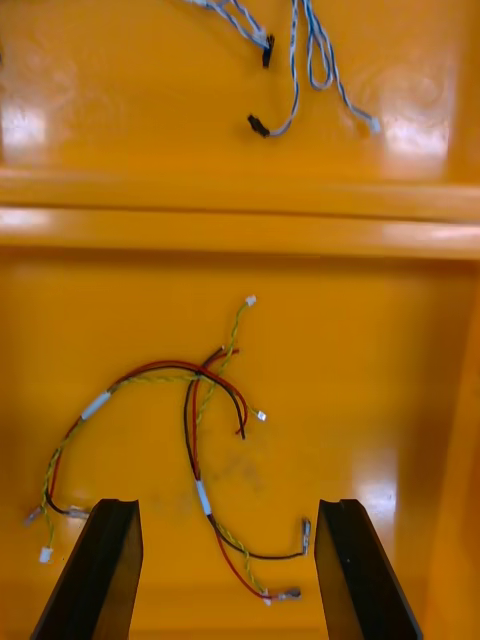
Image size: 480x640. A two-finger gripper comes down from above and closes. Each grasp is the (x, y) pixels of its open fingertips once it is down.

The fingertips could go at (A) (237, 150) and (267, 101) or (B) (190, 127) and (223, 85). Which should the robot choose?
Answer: A

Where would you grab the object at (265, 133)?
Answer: [[239, 149], [274, 111]]

